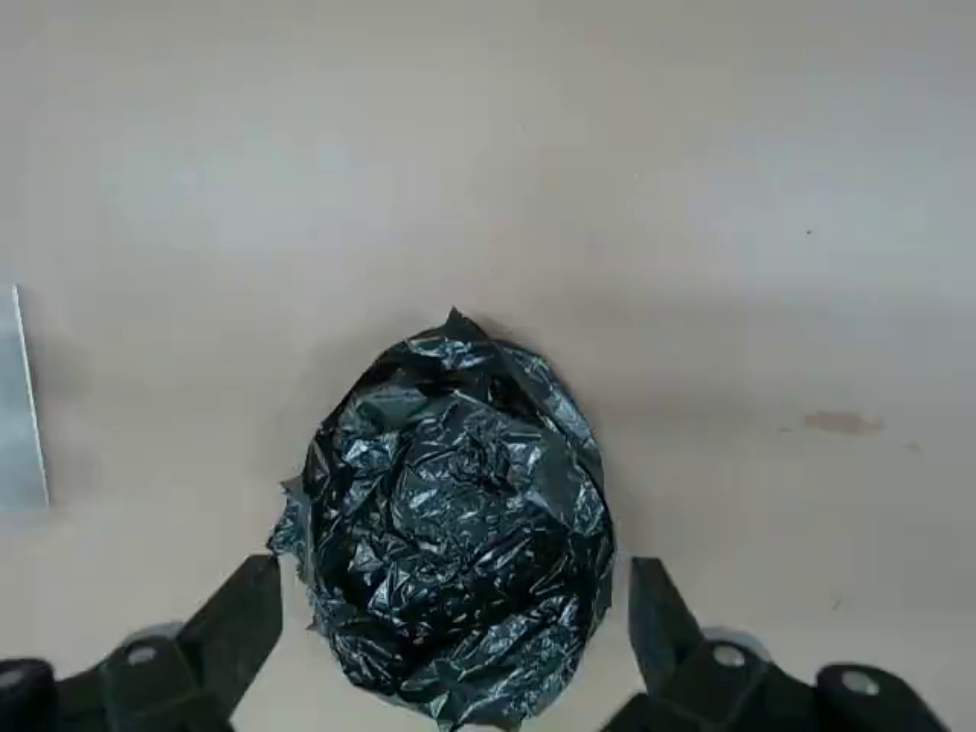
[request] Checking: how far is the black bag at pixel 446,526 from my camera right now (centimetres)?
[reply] 60 centimetres
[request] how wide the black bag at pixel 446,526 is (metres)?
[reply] 0.31 metres
